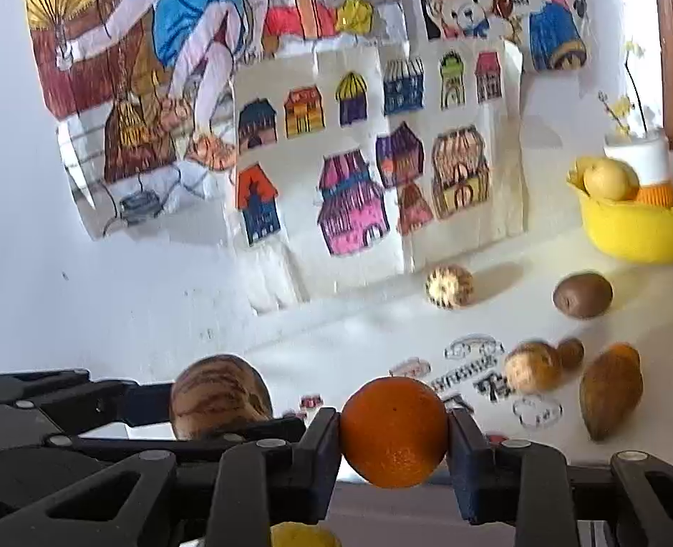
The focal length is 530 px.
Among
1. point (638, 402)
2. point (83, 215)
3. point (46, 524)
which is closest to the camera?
point (46, 524)

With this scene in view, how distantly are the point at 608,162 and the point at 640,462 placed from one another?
0.546 metres

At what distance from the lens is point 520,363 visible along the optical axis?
0.425 m

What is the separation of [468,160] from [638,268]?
0.250 metres

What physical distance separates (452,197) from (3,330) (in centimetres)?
52.8

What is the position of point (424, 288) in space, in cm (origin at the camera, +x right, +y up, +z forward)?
(10.5, -1.8, 64.0)

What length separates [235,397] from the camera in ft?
0.709

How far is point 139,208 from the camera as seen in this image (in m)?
0.500

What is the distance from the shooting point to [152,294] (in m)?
0.535

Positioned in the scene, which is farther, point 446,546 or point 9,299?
point 9,299

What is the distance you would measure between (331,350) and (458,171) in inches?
10.02

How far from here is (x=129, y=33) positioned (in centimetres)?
43.2

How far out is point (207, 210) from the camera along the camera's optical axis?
52.9 cm

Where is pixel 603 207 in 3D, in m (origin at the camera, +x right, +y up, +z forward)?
(0.306, 0.079, 0.561)

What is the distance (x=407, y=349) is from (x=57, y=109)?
41.8cm

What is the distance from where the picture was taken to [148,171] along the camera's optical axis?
0.492 metres

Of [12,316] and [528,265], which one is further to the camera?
[528,265]

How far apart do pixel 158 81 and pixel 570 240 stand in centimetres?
54.7

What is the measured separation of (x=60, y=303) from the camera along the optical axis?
49.9 centimetres

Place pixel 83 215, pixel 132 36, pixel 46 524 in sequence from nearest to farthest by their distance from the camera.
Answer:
pixel 46 524 → pixel 132 36 → pixel 83 215

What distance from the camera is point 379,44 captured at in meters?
0.521

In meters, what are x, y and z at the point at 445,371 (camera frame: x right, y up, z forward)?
(0.103, -0.093, 0.496)

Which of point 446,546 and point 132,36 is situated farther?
point 132,36
